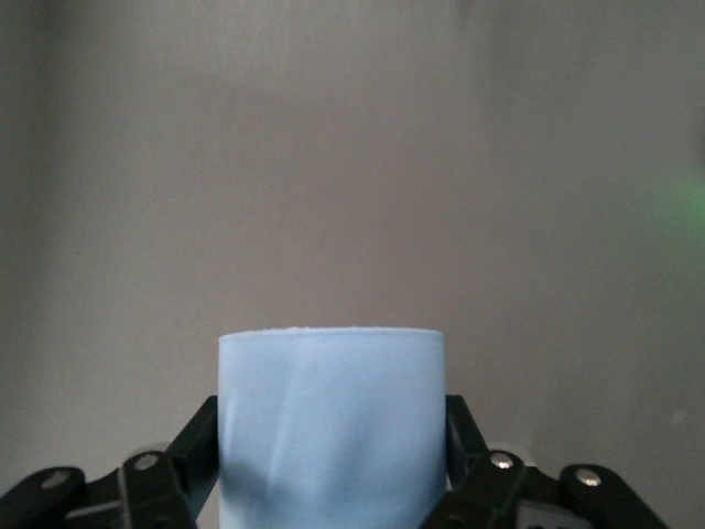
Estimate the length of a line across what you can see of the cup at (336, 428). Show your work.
Real size ≈ 6.7 cm
Edges: (218, 428), (444, 428)
Size in the image = 444 - 218 = 226 px
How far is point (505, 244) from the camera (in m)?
0.506
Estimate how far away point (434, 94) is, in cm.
47.1
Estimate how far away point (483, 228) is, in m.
0.502
